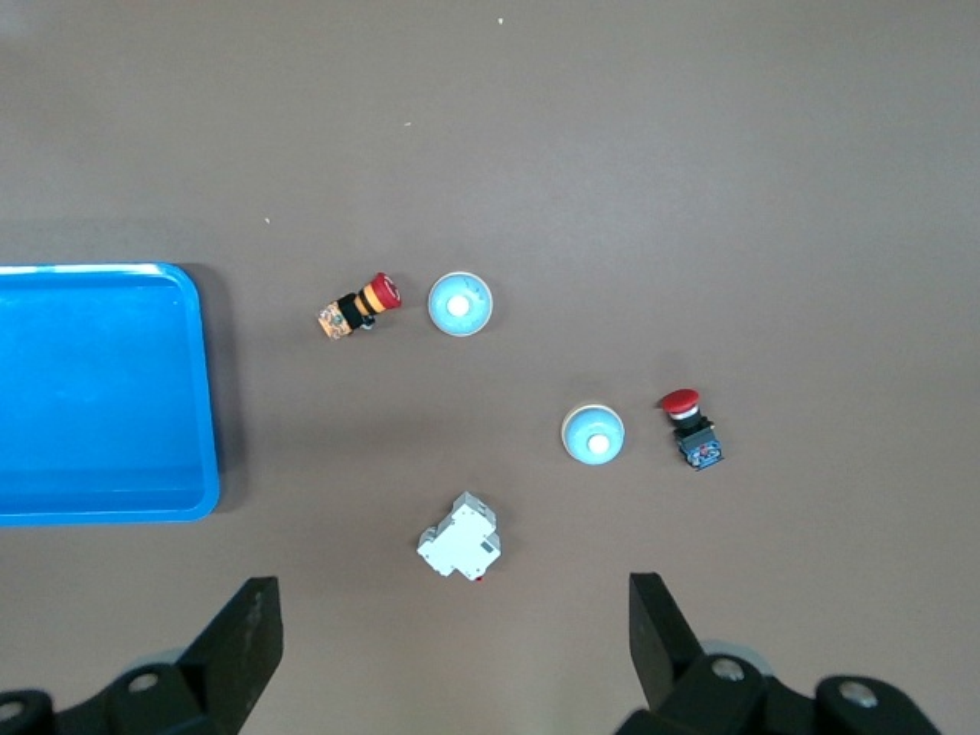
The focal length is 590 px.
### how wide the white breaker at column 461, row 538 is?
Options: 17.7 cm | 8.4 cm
8.4 cm

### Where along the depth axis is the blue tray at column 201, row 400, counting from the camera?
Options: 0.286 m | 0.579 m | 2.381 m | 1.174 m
0.579 m

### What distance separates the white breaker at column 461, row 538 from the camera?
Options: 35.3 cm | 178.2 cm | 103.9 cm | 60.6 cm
60.6 cm

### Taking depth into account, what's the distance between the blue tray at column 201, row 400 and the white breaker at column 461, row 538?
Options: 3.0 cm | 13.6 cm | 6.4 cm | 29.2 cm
29.2 cm

